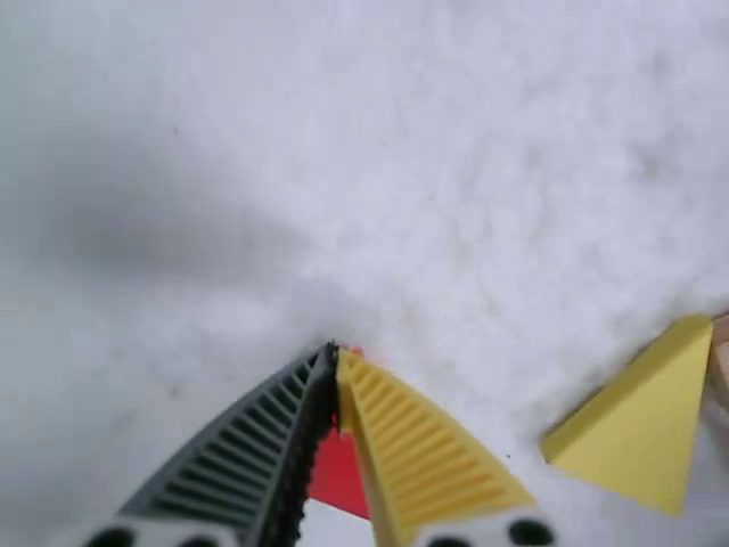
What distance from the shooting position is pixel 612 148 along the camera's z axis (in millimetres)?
122

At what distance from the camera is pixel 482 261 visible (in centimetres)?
13.9

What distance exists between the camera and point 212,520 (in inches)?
3.08

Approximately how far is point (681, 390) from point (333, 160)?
0.414 feet

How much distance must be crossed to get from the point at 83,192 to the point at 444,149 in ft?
0.287

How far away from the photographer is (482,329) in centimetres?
15.2

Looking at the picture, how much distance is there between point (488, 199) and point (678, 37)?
0.168 feet

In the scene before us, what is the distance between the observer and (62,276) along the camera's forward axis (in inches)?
5.46

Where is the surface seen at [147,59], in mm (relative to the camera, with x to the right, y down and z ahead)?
(-46, -45, 109)

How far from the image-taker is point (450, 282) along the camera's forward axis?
0.142m

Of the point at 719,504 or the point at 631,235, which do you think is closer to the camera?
the point at 631,235

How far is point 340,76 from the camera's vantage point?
0.365 ft

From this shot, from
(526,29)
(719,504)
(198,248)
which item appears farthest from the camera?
(719,504)

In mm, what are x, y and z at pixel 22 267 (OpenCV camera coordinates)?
(-91, -2, 137)

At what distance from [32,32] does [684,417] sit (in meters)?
0.203

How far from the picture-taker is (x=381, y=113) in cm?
11.6

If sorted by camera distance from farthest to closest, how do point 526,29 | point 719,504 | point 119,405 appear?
1. point 719,504
2. point 119,405
3. point 526,29

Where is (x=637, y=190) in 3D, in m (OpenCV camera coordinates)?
(0.068, -0.021, 0.128)

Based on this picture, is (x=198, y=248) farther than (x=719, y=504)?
No

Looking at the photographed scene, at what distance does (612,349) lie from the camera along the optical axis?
0.515ft

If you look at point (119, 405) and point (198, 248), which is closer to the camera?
point (198, 248)

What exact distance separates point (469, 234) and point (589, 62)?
4.7 cm

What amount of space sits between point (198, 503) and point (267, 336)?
0.073 metres
